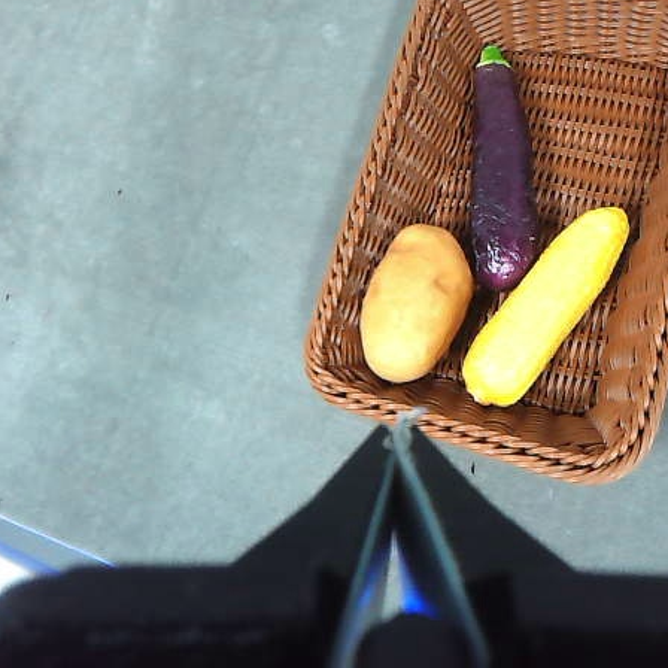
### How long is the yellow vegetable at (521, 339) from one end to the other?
Roughly 13.2 centimeters.

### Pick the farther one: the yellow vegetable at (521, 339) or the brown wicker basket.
I'd go with the brown wicker basket.

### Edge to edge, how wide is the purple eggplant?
3.3 centimeters

